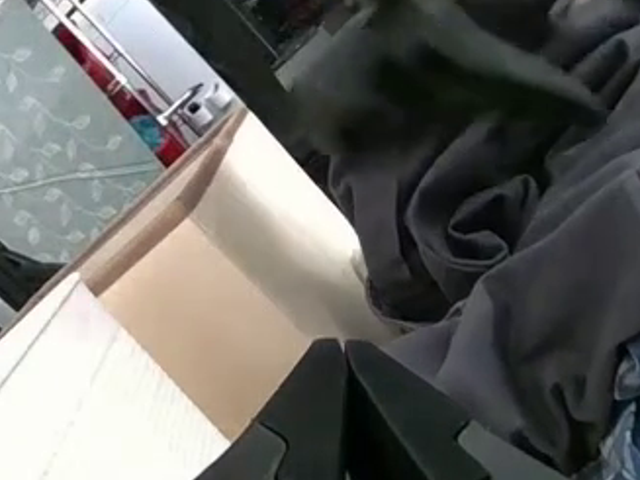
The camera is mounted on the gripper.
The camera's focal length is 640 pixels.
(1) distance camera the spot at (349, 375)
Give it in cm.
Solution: About 8.9 centimeters from the camera.
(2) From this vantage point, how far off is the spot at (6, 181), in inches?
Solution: I'd say 101.0 inches.
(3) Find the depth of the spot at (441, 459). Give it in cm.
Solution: Maybe 6.5 centimeters.
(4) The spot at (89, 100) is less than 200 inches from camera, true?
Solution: Yes
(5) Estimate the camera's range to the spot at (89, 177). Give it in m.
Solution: Looks like 2.579 meters.
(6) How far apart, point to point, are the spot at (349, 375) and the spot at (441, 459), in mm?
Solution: ~26 millimeters
